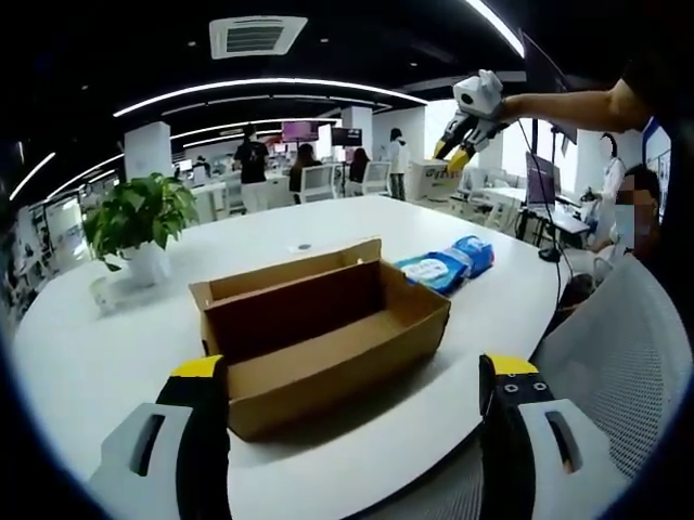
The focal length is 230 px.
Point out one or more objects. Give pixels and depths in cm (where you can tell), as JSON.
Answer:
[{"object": "white table", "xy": [88, 356]}, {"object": "blue-and-white soft pack", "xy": [446, 263], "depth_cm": 48.3}, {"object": "plain brown shoe box", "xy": [325, 332], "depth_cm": 34.6}, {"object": "green plant", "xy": [136, 210]}]

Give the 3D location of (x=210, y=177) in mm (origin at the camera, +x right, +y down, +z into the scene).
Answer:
(-3517, -1968, 4556)

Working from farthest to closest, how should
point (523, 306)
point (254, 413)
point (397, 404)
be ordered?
point (523, 306) → point (397, 404) → point (254, 413)

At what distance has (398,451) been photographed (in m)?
0.174

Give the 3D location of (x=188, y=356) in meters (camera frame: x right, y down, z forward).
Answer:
(-0.269, 0.160, 0.271)

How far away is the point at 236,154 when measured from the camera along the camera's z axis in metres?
2.401

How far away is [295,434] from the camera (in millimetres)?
192

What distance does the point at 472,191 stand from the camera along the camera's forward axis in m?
3.614

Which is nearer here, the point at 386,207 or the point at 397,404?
the point at 397,404

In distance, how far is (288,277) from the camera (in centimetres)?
46.0

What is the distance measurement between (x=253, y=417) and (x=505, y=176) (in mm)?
5088

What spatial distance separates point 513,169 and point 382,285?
500.3cm

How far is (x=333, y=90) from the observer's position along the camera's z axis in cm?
467.3

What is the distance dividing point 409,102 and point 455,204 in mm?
3451

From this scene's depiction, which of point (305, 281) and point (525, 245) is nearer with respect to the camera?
point (305, 281)

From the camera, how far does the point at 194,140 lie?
15.199 ft

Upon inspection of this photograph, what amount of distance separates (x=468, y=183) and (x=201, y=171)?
591.5 cm

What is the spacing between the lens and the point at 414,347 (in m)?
0.253
